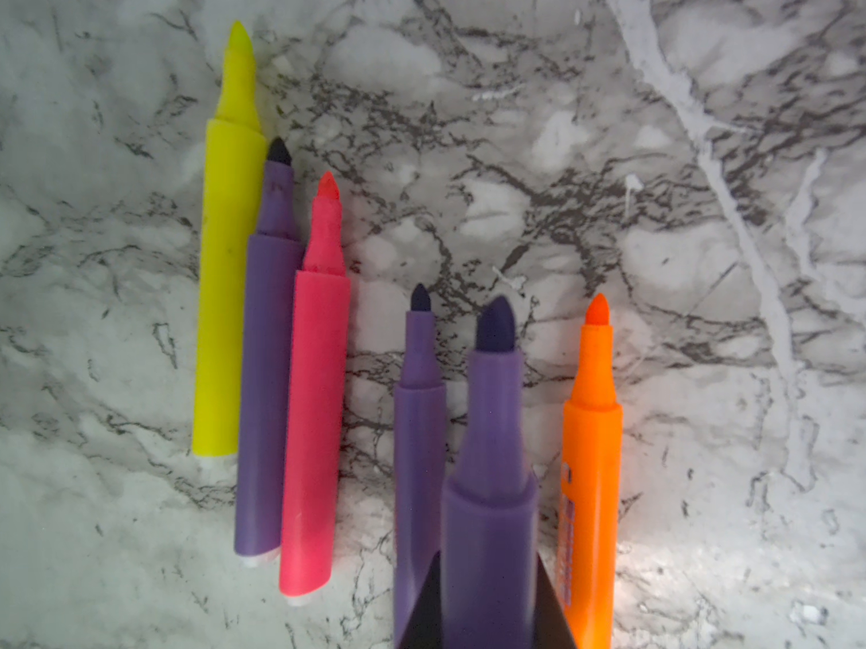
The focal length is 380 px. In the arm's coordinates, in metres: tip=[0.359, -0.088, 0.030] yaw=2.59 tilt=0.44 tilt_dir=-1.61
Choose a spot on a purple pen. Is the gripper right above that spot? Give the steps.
Purple pen: pixel (489, 619)
Where the gripper would land: (498, 519)
Gap right in the image: about 0.010 m, after correcting for the viewing angle (in raw pixels, the point is left of the landing spot)
Gap up in the image: about 0.017 m, after correcting for the viewing angle (in raw pixels, the point is below the landing spot)
Image right, in the arm's axes = (cos(yaw), sin(yaw)) = (cos(2.59), sin(2.59)) = (-0.852, 0.524)
Image up, in the arm's axes = (-sin(yaw), cos(yaw)) = (-0.524, -0.852)
Move = gap right * image right + gap up * image up = 0.010 * (-0.852, 0.524) + 0.017 * (-0.524, -0.852) = (-0.017, -0.009) m
New position = tip + move = (0.359, -0.088) + (-0.017, -0.009) = (0.342, -0.097) m
Distance to move = sqrt((-0.017)^2 + (-0.009)^2) = 0.019 m
Lined up (within 0.02 m)? 0.019 < 0.02, so yes
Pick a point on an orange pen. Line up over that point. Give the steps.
Orange pen: pixel (592, 409)
Where the gripper would land: (498, 519)
Gap right in the image: about 0.027 m
Gap up in the image: about 0.036 m
Image right, in the arm's axes = (cos(yaw), sin(yaw)) = (cos(2.59), sin(2.59)) = (-0.852, 0.524)
Image up, in the arm's axes = (-sin(yaw), cos(yaw)) = (-0.524, -0.852)
Move = gap right * image right + gap up * image up = 0.027 * (-0.852, 0.524) + 0.036 * (-0.524, -0.852) = (-0.042, -0.017) m
New position = tip + move = (0.359, -0.088) + (-0.042, -0.017) = (0.317, -0.105) m
Distance to move = sqrt((-0.042)^2 + (-0.017)^2) = 0.045 m
Lined up already (within 0.02 m)? 0.045 >= 0.02, so no
